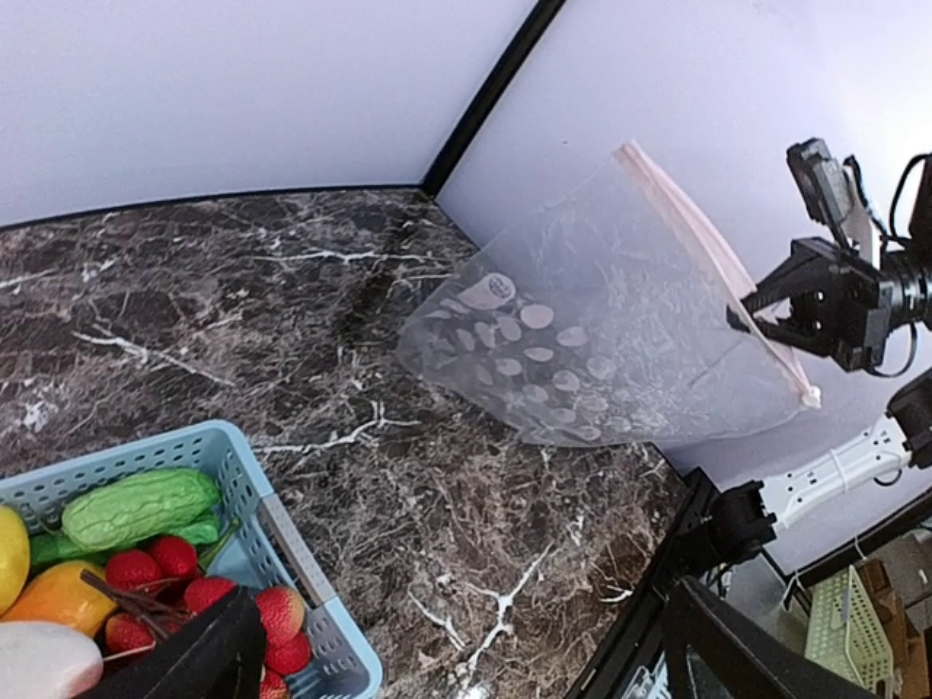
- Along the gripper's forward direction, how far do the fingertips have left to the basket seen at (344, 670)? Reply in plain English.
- Around 105 millimetres forward.
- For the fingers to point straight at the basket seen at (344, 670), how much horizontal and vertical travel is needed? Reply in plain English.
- Correction is 75 millimetres left and 216 millimetres down.
